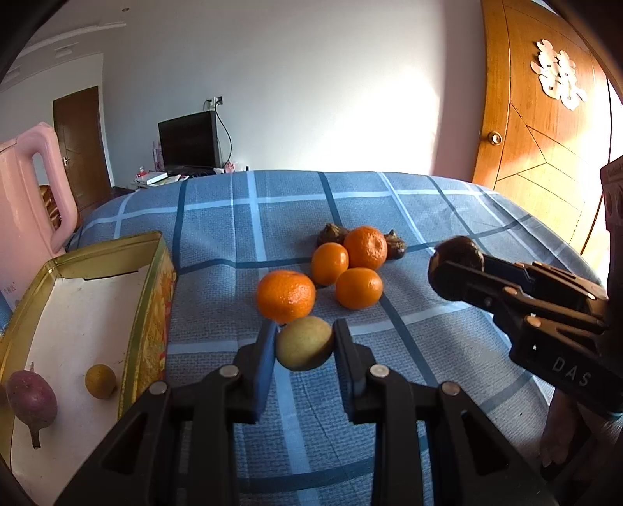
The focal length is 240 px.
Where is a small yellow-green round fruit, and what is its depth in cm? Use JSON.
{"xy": [305, 343], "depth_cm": 10.0}
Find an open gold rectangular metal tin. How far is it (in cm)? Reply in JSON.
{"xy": [153, 311], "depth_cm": 15.0}
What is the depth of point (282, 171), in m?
0.335
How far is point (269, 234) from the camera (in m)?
0.287
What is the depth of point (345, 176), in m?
0.341
